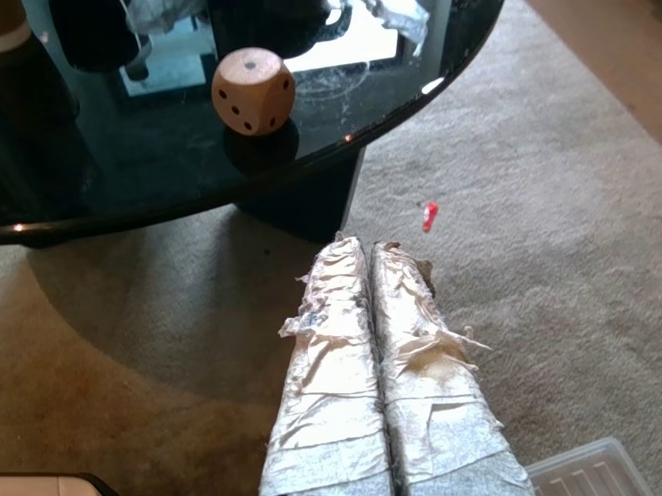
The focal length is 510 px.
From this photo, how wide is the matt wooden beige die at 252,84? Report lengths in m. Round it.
0.06
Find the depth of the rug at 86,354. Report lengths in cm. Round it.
81
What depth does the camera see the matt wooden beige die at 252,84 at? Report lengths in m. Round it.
0.38
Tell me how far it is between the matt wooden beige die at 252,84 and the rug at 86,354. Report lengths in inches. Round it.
24
